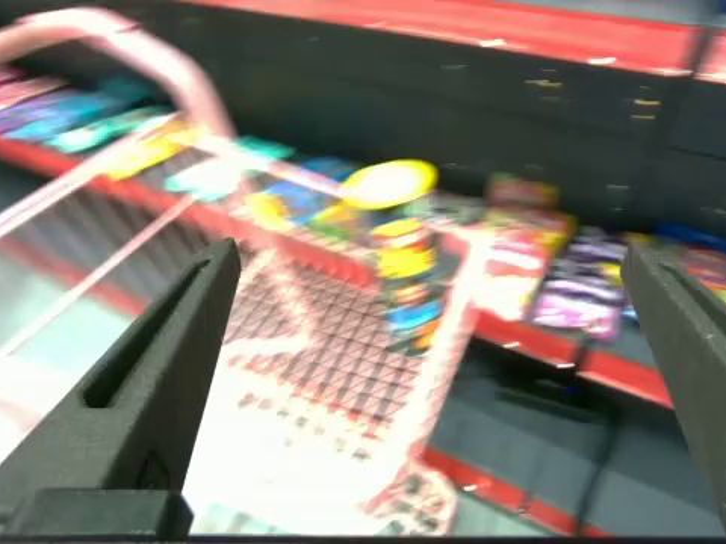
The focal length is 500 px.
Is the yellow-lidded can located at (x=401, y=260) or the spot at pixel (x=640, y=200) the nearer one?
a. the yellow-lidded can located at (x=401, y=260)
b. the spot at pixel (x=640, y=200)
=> a
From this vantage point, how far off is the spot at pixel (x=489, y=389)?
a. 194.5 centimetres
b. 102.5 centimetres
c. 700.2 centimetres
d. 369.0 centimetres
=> b
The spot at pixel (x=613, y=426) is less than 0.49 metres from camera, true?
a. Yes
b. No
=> b
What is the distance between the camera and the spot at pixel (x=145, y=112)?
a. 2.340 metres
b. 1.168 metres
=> b
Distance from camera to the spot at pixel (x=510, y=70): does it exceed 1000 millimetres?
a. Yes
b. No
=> b
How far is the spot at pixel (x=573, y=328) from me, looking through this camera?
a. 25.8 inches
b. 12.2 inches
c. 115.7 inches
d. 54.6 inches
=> a
